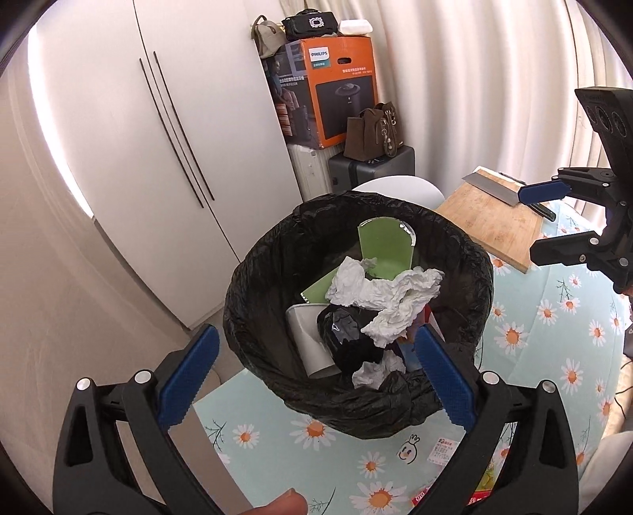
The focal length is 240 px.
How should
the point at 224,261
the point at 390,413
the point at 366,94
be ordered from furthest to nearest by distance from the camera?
the point at 224,261 → the point at 366,94 → the point at 390,413

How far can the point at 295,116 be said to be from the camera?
1.026 meters

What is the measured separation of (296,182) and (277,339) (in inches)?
48.23

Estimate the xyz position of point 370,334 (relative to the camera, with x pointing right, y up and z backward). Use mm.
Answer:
(56, -80, -240)

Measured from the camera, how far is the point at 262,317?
0.270 m

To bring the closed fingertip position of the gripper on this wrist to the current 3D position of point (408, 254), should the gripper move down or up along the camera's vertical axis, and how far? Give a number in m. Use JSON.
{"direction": "up", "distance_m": 0.039}

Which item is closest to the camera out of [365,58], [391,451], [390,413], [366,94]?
[390,413]

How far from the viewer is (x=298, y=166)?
1.268m

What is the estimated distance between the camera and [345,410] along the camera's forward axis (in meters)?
0.122

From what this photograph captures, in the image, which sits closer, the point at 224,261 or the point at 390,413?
the point at 390,413

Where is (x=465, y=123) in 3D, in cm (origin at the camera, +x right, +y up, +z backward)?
(65.4, 58.3, -79.8)

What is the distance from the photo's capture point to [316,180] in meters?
1.241

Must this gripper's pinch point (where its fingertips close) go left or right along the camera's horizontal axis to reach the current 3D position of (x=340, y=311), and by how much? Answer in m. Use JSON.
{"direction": "right", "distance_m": 0.029}

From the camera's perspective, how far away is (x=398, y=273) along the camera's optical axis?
30.2cm

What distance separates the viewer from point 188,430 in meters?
0.507

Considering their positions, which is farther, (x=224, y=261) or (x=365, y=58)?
(x=224, y=261)

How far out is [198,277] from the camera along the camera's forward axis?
1.226 meters

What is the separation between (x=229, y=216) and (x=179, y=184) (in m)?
0.321

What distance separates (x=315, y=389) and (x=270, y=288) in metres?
0.163

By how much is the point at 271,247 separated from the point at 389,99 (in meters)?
1.184

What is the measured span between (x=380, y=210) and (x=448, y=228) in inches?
3.53

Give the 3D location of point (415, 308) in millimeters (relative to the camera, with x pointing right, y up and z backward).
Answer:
(112, -57, -256)

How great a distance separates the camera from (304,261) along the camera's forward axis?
1.076ft

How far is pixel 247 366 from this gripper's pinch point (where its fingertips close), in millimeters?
75

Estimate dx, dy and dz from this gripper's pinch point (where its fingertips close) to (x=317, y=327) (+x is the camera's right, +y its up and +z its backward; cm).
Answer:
(0.3, -5.1, -15.9)

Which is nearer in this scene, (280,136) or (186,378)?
(186,378)

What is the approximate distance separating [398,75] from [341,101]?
1.088 feet
